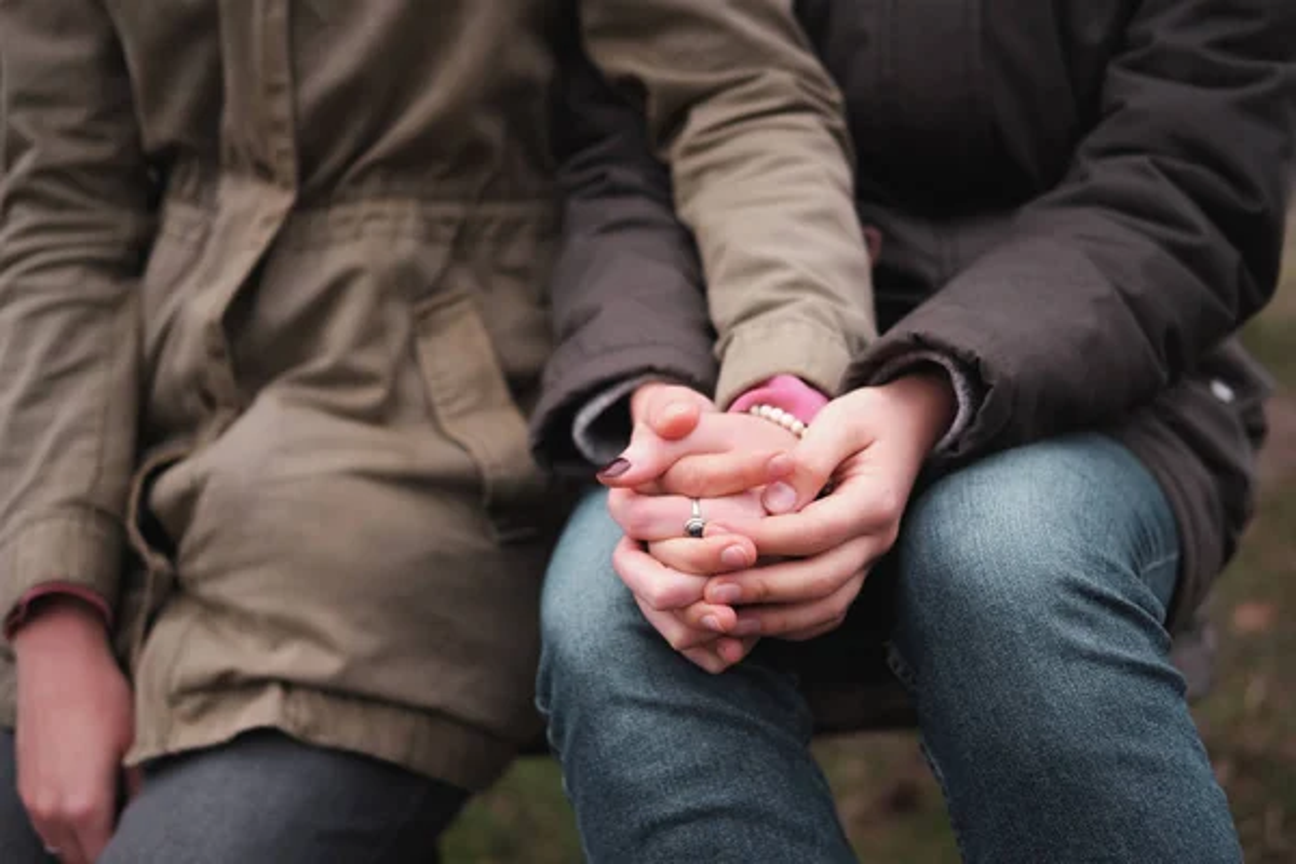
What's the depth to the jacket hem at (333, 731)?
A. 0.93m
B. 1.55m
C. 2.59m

B. 1.55m

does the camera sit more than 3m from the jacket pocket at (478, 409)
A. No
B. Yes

A. No

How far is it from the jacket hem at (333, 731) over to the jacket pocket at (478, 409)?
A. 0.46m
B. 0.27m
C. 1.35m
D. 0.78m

B. 0.27m

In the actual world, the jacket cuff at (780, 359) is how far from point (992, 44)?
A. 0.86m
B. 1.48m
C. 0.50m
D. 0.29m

D. 0.29m

